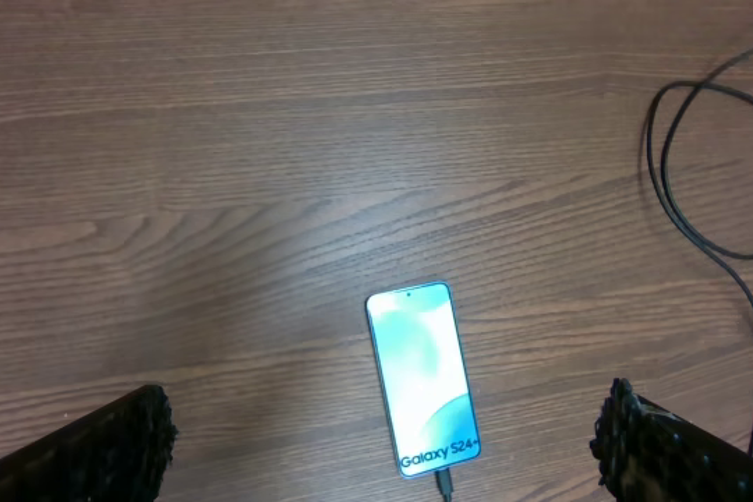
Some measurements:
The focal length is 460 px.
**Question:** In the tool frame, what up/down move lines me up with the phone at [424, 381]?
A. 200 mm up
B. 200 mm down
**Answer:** B. 200 mm down

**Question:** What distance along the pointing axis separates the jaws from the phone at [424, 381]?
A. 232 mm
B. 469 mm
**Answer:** A. 232 mm

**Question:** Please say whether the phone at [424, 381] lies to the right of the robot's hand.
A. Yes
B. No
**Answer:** A. Yes

